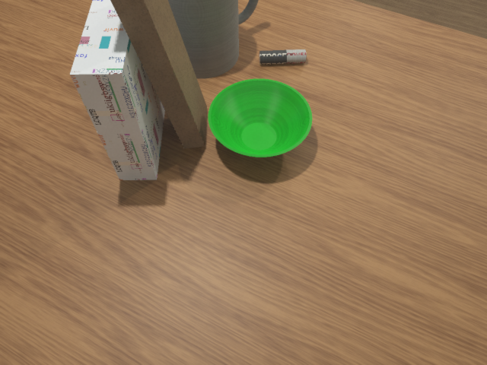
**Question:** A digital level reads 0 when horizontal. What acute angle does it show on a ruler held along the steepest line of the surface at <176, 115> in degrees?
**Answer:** Approx. 90°.

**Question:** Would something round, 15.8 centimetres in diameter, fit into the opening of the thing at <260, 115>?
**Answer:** No.

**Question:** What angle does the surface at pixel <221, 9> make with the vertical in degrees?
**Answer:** Approx. 0°.

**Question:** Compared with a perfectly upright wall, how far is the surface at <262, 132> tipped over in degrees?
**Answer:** Approx. 90°.

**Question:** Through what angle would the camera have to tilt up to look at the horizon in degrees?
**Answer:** Approx. 57°.

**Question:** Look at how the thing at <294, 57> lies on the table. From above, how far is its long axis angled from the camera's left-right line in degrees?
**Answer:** Approx. 3°.

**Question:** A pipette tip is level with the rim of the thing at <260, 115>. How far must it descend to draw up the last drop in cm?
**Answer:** Approx. 3.0 centimetres.

